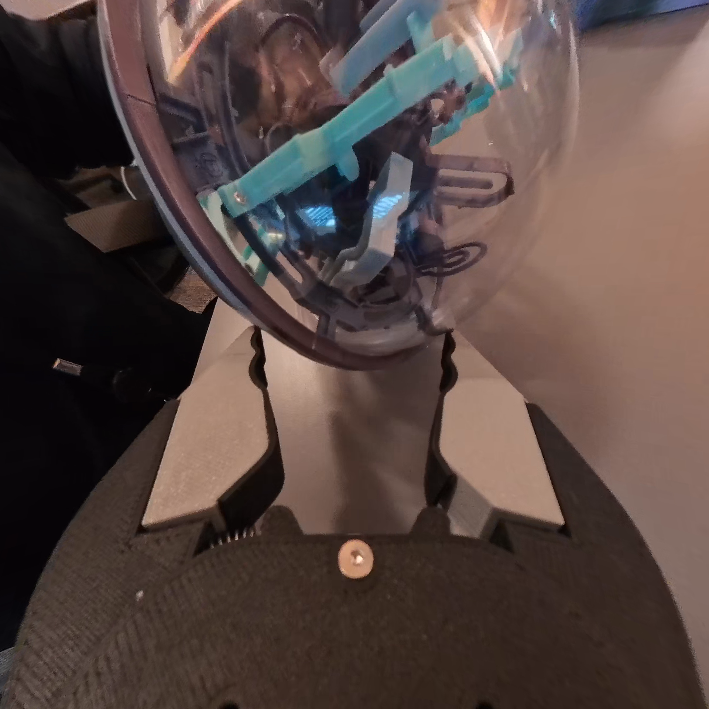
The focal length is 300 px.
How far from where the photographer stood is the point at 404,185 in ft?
0.268

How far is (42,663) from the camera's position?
0.042m

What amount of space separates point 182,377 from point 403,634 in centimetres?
30.2

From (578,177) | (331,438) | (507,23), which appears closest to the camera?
(507,23)

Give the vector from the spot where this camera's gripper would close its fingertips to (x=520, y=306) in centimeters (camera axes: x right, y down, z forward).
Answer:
(10.8, -1.7, 4.0)

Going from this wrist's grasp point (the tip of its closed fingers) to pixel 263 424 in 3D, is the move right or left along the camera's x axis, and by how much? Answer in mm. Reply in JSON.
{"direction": "left", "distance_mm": 24}

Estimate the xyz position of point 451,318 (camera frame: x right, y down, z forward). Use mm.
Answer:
(36, -13, 109)

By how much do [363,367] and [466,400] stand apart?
37mm

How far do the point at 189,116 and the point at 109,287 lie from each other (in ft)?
0.811

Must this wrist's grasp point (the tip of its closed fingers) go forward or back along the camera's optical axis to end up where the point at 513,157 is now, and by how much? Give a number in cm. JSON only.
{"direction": "back", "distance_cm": 6.3}

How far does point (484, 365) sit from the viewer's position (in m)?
0.105

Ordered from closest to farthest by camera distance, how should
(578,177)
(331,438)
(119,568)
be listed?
(119,568), (331,438), (578,177)

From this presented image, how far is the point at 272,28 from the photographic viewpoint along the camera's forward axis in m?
0.074

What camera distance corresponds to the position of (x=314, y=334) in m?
0.093

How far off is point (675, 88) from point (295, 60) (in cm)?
34.9

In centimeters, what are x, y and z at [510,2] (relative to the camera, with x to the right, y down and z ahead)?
(3.8, -8.7, 7.3)

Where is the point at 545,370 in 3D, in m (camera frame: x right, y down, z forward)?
(0.112, 0.009, 0.174)

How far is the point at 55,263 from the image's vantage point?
0.222 m

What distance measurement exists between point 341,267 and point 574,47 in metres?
0.095

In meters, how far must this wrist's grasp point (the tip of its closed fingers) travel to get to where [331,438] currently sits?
0.073

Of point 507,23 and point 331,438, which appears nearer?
point 507,23

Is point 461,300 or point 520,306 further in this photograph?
point 520,306

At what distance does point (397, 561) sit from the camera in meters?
0.049

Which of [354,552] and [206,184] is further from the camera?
[206,184]

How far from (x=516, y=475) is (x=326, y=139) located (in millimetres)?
89

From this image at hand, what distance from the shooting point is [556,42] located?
82 mm

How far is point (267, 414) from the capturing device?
0.277ft
